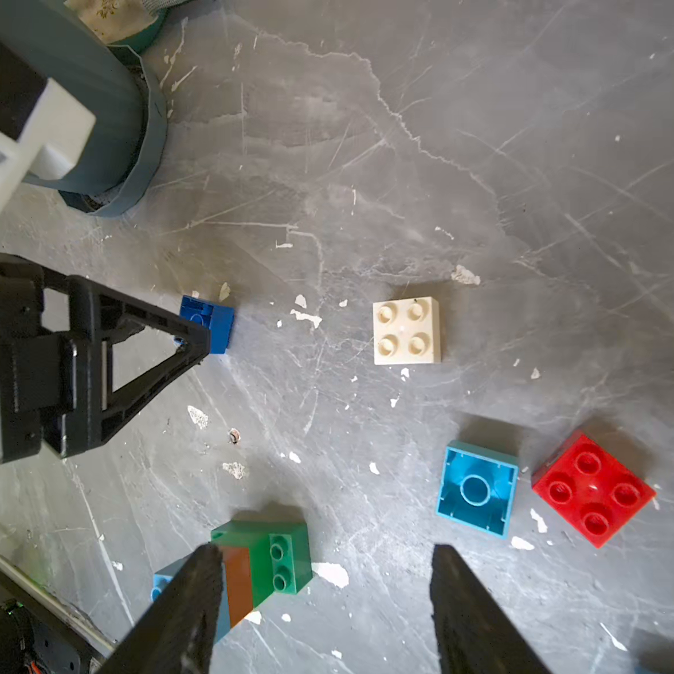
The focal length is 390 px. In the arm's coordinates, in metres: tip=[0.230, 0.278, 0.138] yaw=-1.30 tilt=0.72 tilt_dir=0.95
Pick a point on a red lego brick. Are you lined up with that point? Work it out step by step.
Red lego brick: at (589, 488)
Where the gripper would land if lowered vertically: (435, 464)
Gap right in the image ≈ 0.067 m
Gap up in the image ≈ 0.000 m
Image right, in the arm's axes = (cos(yaw), sin(yaw)) = (cos(-1.30), sin(-1.30)) = (0.267, -0.964)
Image up, in the arm's axes = (-sin(yaw), cos(yaw)) = (0.964, 0.267)
Move = gap right * image right + gap up * image up = 0.067 * (0.267, -0.964) + 0.000 * (0.964, 0.267) = (0.018, -0.065) m
Goal = tip + move = (0.230, 0.278) + (0.018, -0.065) = (0.248, 0.213) m
Length of the move = sqrt(0.018^2 + (-0.065)^2) = 0.067 m
Lined up (within 0.02 m)? 0.067 >= 0.02, so no
